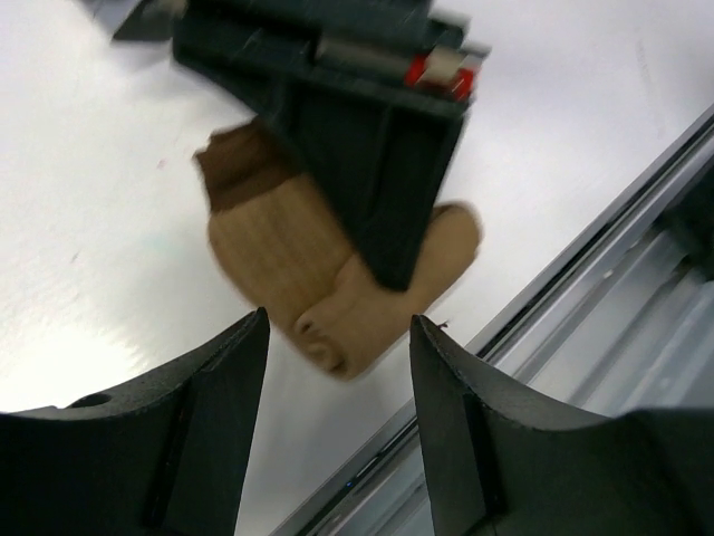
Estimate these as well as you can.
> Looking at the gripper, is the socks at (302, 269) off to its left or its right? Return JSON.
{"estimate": "left"}
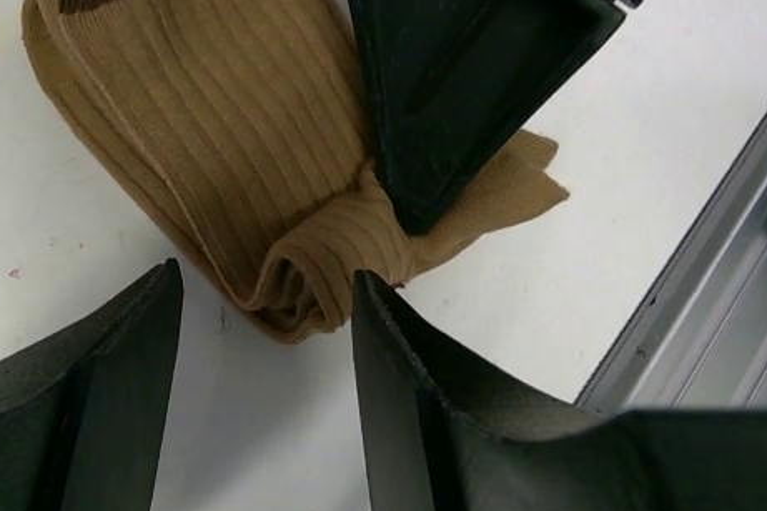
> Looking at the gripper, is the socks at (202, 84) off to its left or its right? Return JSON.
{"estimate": "left"}
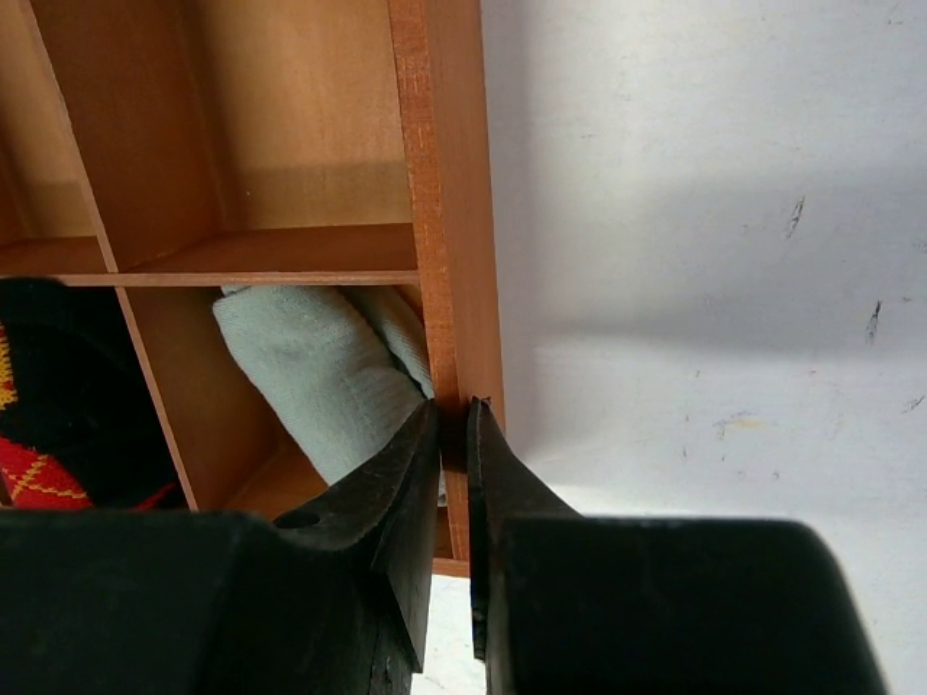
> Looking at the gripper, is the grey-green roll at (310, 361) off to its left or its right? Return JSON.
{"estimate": "left"}
